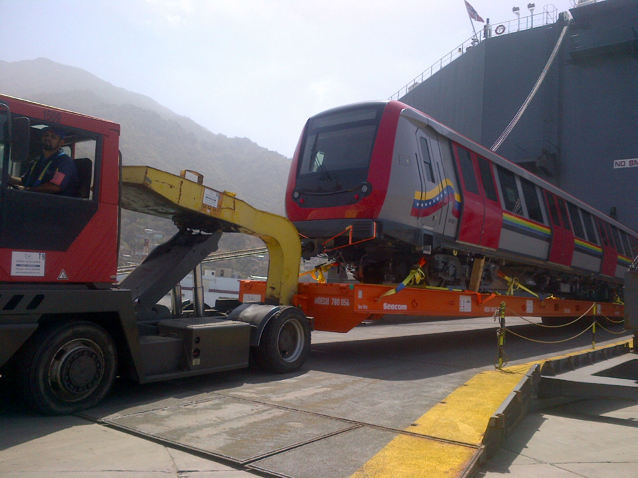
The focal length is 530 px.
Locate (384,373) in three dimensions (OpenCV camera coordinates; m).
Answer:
(0.89, 1.81, 7.16)

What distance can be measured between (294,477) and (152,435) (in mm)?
1292

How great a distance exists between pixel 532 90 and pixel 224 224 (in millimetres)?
27866

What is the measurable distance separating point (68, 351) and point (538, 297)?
10675mm

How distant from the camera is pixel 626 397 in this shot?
6.41 meters

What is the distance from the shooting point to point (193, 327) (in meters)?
5.55

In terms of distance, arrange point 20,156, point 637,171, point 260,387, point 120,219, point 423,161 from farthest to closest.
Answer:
point 637,171 > point 423,161 > point 260,387 > point 120,219 > point 20,156

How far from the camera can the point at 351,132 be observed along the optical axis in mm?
8289

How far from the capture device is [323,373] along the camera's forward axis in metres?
6.90

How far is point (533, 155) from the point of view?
96.7 ft

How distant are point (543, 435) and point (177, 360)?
3.87m

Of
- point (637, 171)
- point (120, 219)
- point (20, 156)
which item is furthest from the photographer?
point (637, 171)

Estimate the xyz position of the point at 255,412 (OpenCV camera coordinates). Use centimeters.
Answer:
(-56, 154, 471)

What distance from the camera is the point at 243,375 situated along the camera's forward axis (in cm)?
657

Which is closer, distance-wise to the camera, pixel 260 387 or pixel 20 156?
pixel 20 156

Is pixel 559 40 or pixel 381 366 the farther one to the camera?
pixel 559 40

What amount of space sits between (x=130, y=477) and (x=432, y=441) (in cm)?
211

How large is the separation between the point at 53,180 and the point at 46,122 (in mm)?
505

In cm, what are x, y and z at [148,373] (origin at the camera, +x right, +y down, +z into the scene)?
(-164, 130, 512)

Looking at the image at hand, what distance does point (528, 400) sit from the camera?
5.81 meters

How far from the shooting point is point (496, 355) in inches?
313

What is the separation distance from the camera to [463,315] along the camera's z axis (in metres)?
9.48
